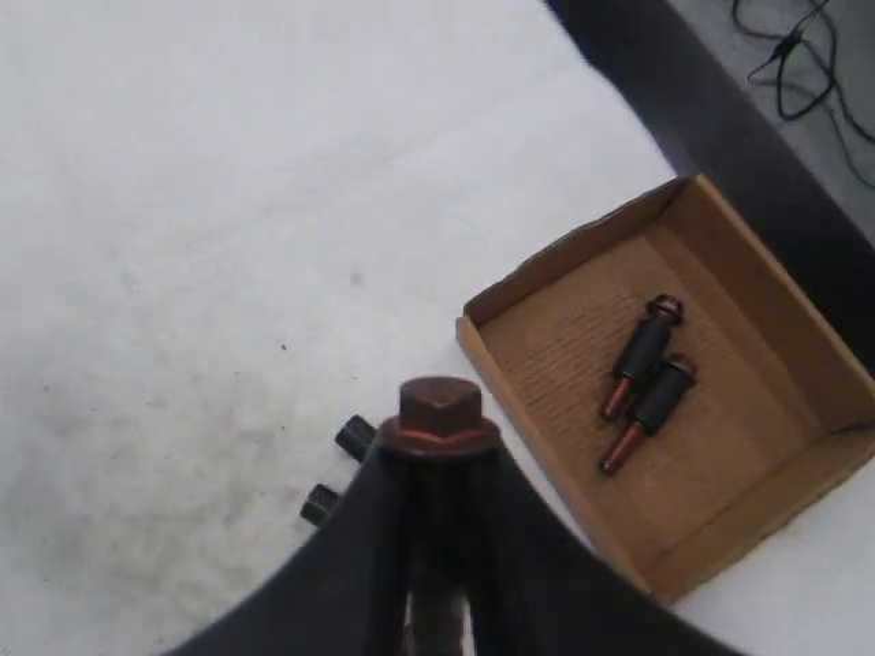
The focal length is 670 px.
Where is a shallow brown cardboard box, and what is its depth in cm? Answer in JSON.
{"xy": [773, 427], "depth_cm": 35.8}
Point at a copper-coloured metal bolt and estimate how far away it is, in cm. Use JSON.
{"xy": [439, 422], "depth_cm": 10.5}
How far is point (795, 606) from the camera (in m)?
0.337
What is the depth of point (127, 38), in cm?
40.6
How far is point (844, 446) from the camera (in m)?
0.331
